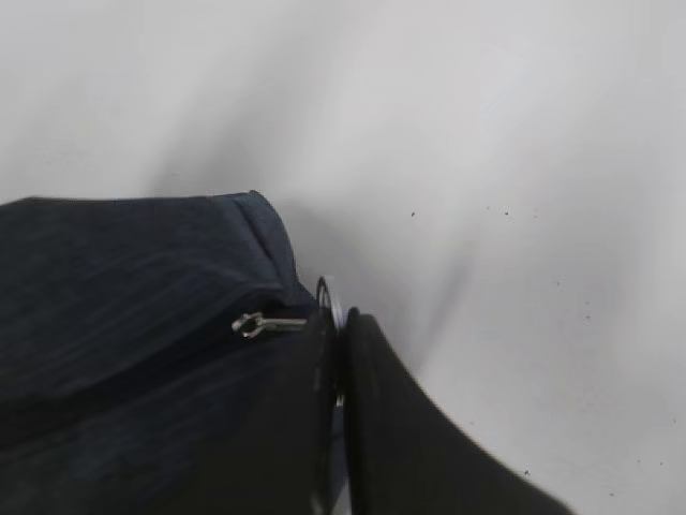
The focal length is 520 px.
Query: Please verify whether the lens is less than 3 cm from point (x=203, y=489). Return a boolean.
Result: false
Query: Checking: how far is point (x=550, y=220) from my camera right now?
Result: 27.4 cm
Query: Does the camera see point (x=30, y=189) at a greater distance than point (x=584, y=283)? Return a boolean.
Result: true
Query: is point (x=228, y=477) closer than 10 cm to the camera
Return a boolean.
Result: true
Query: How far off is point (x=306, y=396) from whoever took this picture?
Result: 8.5 cm
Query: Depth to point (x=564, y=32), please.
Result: 31.3 cm
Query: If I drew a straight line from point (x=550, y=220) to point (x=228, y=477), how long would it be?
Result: 24.4 cm
